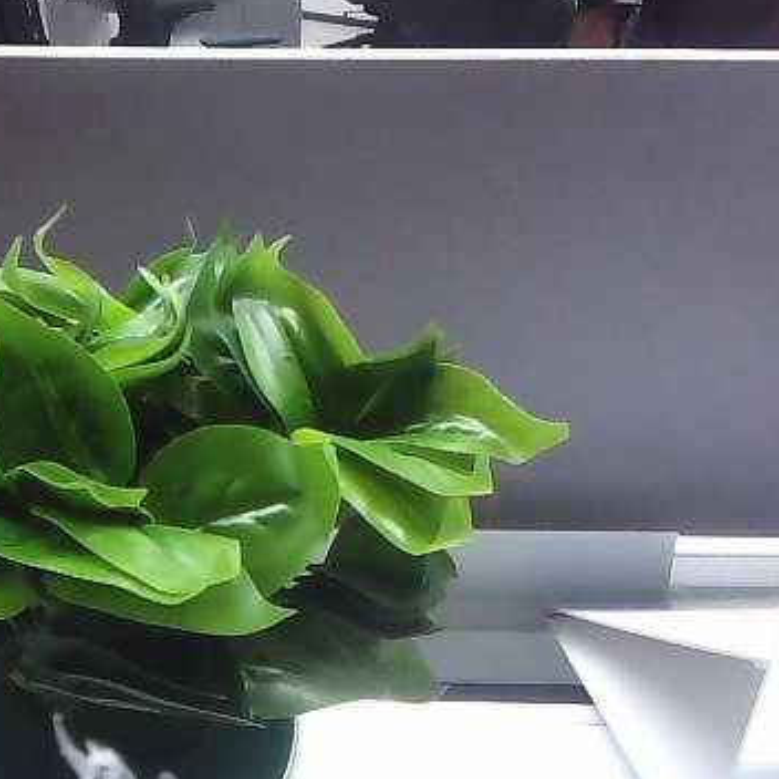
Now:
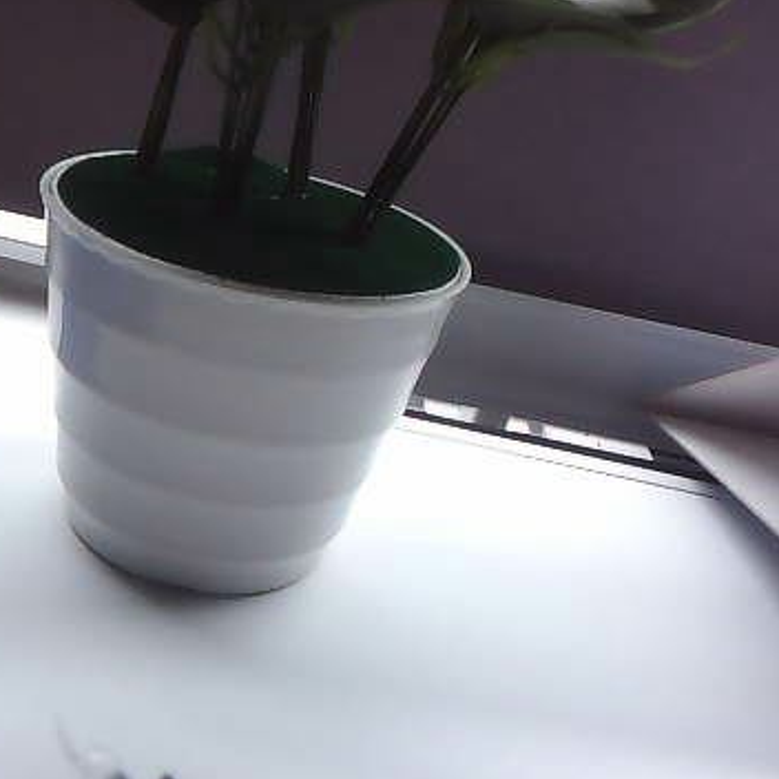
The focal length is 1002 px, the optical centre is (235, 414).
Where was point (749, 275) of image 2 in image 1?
[617, 465]
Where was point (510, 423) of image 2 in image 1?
hidden
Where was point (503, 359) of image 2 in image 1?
hidden
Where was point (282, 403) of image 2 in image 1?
out of view
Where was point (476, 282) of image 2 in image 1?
hidden
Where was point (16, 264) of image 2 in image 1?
out of view
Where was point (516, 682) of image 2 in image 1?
out of view
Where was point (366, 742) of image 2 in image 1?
out of view
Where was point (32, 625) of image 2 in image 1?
out of view
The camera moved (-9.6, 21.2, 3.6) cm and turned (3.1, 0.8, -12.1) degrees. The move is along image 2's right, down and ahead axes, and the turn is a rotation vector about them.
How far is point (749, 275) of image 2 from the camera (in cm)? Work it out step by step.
Match in image 1: (617, 465)
Lens distortion: small
Corrected for the turn = (617, 465) rotated by (-3.1, -0.8, 12.1) degrees = (579, 597)
Parallax in y = 597 - 275 = 322 px
Pixels from centre = 597 - 414 = 183 px
Depth = (focal length × move down - pixels from centre × move ahead) / parallax = (1002 × 21.2 - 183 × 3.6) / 322 = (21242.4 - 658.8) / 322 = 20583.6 / 322 = 63.9 cm
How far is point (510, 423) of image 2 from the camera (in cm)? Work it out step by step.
Match in image 1: hidden, so can't triangulate
Depth by eye ≈ 59.3 cm
